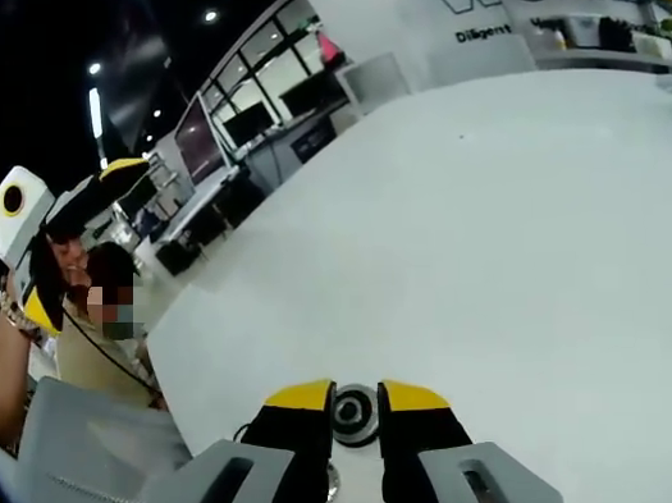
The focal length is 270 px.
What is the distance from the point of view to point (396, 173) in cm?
42.1

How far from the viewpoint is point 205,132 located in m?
0.609

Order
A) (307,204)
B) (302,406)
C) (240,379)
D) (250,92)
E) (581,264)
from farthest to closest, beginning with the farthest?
1. (250,92)
2. (307,204)
3. (240,379)
4. (581,264)
5. (302,406)

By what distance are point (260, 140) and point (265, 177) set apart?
2.439 feet

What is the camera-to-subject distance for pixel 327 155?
0.732 meters

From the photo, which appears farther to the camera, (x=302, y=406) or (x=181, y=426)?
(x=181, y=426)

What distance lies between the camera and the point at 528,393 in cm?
11.4

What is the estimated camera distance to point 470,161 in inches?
13.23

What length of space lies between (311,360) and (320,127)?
226.2 cm

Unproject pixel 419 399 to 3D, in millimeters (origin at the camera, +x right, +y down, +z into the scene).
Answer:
(29, 54, 83)

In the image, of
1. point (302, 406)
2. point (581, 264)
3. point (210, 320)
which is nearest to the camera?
point (302, 406)

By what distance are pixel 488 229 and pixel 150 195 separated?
3.888 metres

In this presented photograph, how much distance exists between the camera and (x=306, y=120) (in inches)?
81.02

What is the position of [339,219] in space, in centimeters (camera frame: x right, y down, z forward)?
(0.5, -4.7, 39.5)

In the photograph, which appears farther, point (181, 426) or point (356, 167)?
point (356, 167)

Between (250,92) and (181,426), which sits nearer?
(181,426)

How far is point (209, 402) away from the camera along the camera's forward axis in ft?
0.790

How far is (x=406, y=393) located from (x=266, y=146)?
225.9cm

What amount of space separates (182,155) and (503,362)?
1019mm

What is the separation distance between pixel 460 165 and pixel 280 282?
295 millimetres

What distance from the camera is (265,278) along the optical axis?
37.7cm

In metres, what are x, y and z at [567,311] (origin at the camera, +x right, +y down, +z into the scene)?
(0.157, 0.042, 0.131)

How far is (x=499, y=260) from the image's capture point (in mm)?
197
